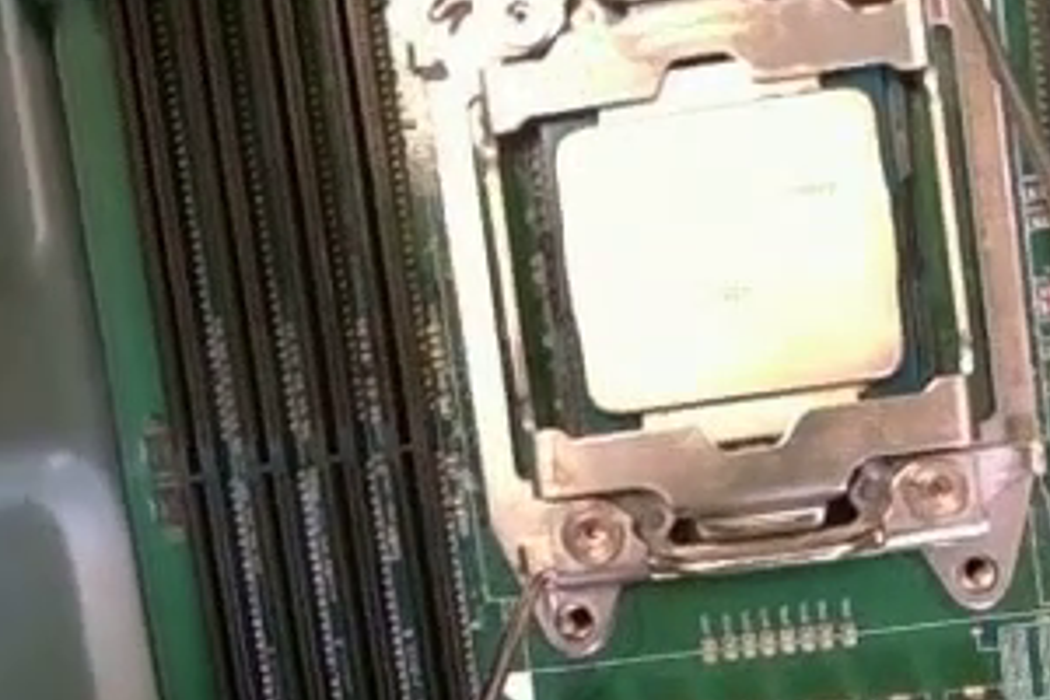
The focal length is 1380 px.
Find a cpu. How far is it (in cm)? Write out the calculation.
Position in the image: (722, 253)
Edges: (569, 270), (895, 229)
Apparent size = √((895 − 569)² + (270 − 229)²) = 329 px
Actual size ≈ 4.3 cm
Distance = focal length × actual size / apparent size = 1380 × 4.3 / 329 = 18.0 cm
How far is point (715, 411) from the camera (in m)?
0.184
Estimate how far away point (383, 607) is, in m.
0.195
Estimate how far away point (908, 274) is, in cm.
18.2
